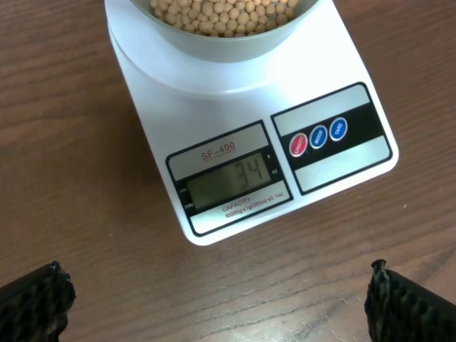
Question: In the tool frame, what's the up-or-down component of the offset to the bowl at [226, 50] from the tool axis? Measure in millimetres.
Answer: 58 millimetres up

Question: Fingertips to the display at [242, 175]: how far? Measure in millimetres.
Answer: approx. 115 millimetres

Question: Is the gripper going to be short of the bowl at [226, 50] even after moving 200 millimetres in the direction it points?
Answer: no

Question: For alignment with the scale at [268, 131], would you move the gripper left or right?
Answer: right

Question: Exercise: find the lateral displacement from the fingertips to the bowl at [226, 50]. Measure in millimetres.
Answer: 3 millimetres to the right

Question: How far does the arm still need to advance before the fingertips are even with the scale at [268, 131]? Measure in millimetres.
Answer: approx. 128 millimetres

